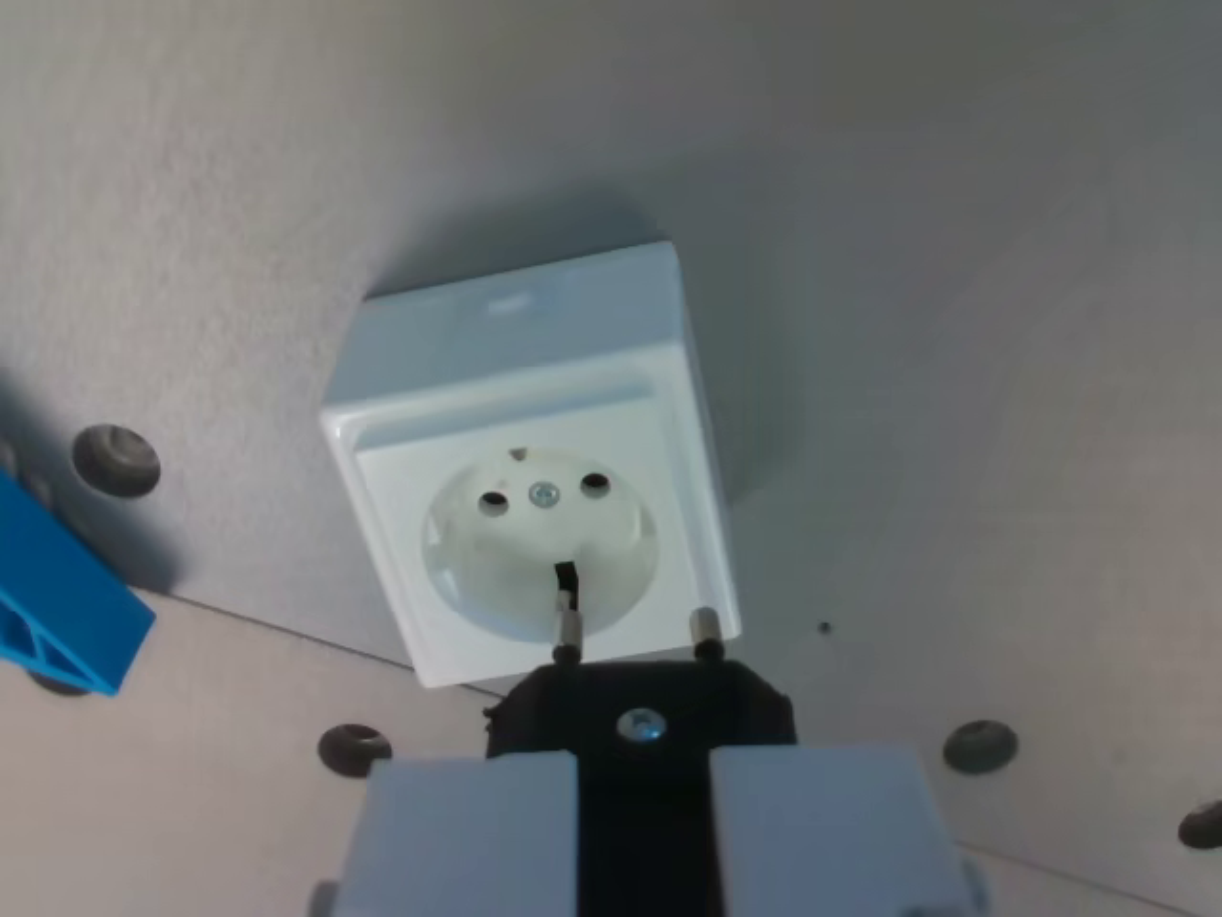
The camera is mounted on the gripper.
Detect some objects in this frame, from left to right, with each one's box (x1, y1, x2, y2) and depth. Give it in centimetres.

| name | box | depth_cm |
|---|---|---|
| blue plastic part | [0, 472, 155, 695] | 23.5 |
| white power socket | [321, 243, 741, 686] | 18.9 |

